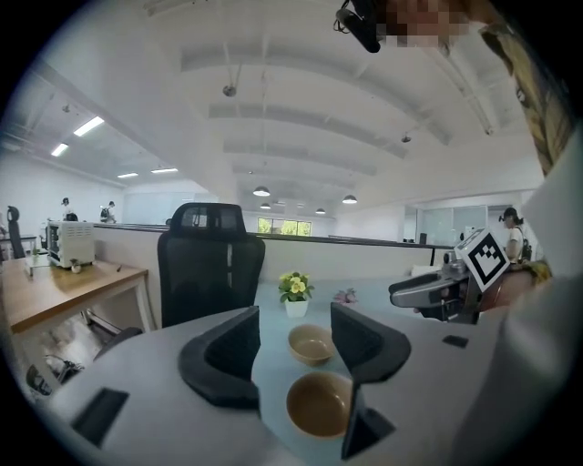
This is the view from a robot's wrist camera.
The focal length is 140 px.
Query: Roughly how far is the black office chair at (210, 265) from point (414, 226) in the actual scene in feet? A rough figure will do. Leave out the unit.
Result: 18
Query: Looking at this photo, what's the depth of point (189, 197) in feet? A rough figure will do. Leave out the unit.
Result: 13
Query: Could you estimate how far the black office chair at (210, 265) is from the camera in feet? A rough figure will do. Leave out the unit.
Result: 2
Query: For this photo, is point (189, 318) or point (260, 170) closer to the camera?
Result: point (189, 318)
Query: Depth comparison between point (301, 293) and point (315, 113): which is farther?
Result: point (315, 113)
